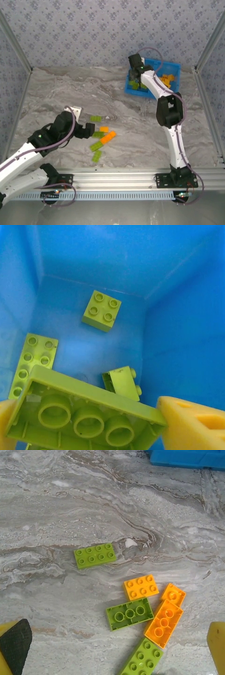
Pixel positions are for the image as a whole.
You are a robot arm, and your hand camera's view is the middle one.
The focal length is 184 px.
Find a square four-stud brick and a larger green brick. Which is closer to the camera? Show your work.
Square four-stud brick: at (101, 310), depth ~ 18.9 cm
Larger green brick: at (86, 413), depth ~ 7.8 cm
Comparison: 7.8 < 18.9
Answer: larger green brick
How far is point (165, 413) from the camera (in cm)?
8.6
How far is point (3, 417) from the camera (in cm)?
7.7
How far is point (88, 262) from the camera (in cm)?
17.5
